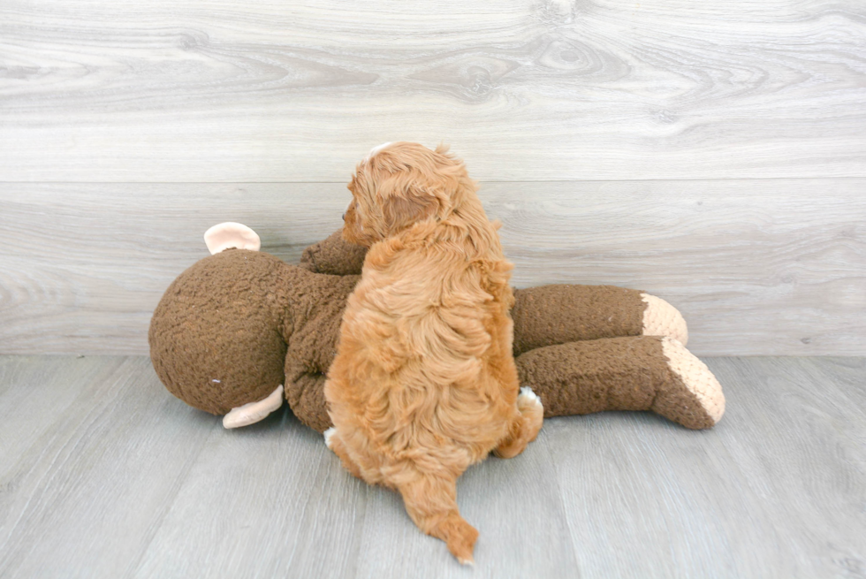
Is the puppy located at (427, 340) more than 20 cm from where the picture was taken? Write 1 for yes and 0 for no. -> 1
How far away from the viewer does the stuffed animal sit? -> The depth is 56 cm.
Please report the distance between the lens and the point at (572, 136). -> Estimated at 61 cm.
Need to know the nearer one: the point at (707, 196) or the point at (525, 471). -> Should be the point at (525, 471).
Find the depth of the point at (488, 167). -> 62 cm, roughly.
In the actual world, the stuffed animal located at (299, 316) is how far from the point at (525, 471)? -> Around 22 cm, point to point.
